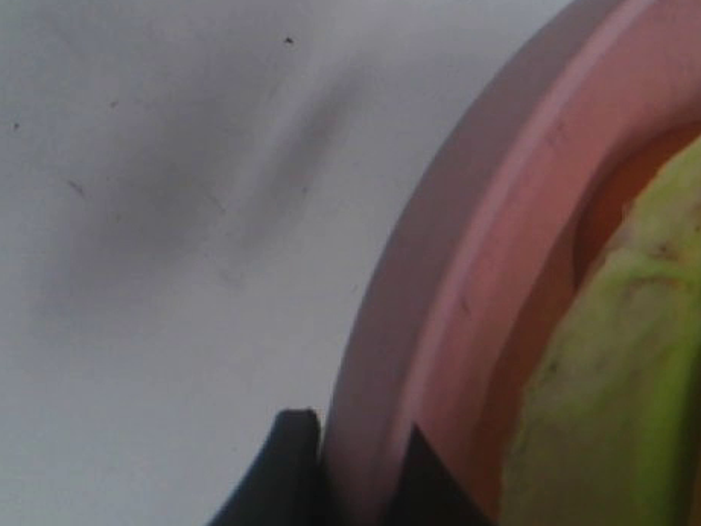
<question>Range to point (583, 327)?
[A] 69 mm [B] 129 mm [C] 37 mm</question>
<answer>[B]</answer>
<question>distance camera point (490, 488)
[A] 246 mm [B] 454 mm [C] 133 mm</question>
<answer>[C]</answer>
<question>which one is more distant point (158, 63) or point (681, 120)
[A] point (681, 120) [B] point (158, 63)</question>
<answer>[B]</answer>
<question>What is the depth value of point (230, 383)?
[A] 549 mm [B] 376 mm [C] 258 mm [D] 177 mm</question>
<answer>[C]</answer>
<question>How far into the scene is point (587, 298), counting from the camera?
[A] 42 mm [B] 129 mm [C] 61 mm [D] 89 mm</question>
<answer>[B]</answer>
